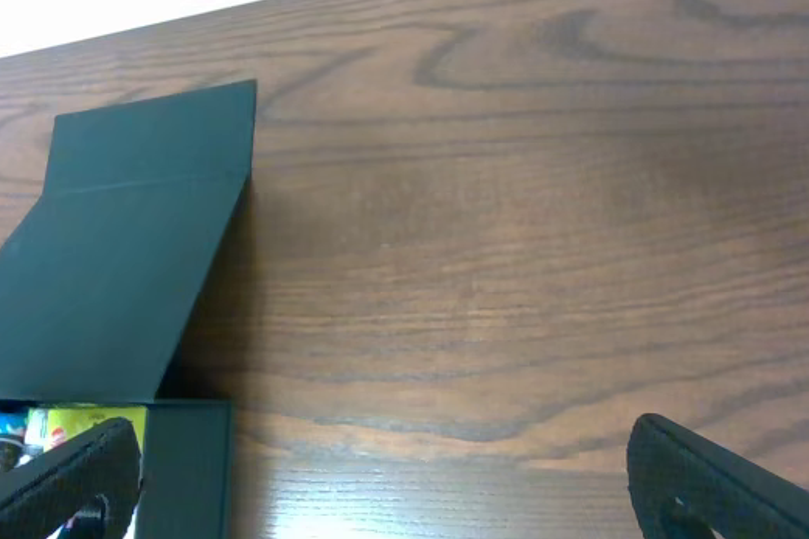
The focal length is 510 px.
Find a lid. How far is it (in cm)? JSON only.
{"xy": [61, 328], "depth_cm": 31.5}
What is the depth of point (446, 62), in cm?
35.0
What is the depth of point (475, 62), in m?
0.343
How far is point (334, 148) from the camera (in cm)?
35.9
